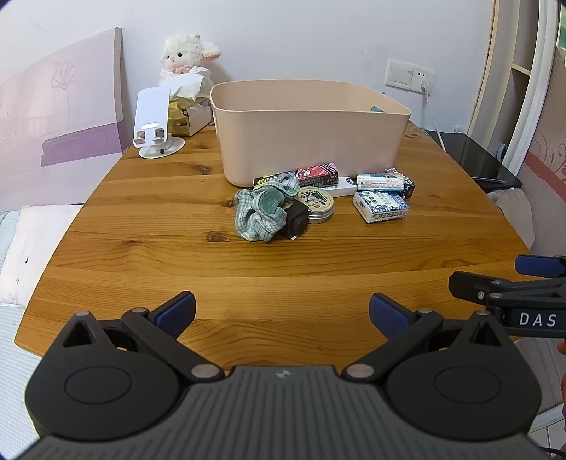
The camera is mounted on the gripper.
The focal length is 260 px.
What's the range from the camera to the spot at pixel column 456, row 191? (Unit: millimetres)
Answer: approximately 400 mm
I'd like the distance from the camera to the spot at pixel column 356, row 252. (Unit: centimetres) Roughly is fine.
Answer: approximately 29 cm
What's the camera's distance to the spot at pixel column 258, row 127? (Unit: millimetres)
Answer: approximately 290 mm
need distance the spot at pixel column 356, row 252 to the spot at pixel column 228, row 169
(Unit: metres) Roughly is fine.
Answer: approximately 0.20 m
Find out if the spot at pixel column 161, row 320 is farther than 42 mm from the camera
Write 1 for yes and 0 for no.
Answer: 1
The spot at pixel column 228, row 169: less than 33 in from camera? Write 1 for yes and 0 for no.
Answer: 1
